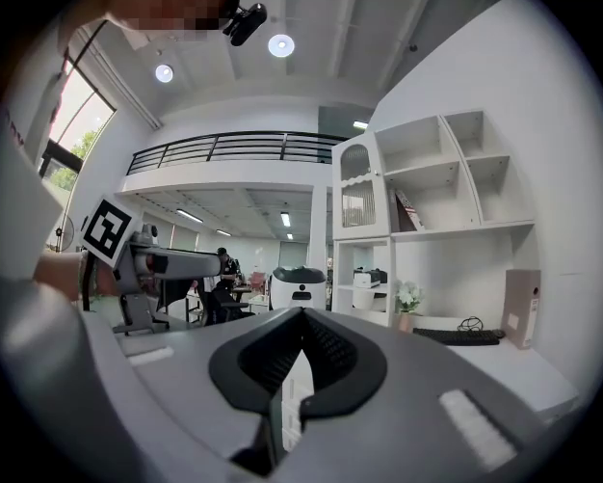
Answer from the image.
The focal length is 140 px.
The nearer to the camera, of point [317, 154] and point [270, 316], is point [270, 316].
The distance of point [220, 124] from point [333, 340] is about 166.1 in.
The distance from the camera to point [333, 340] is 2.8 in.
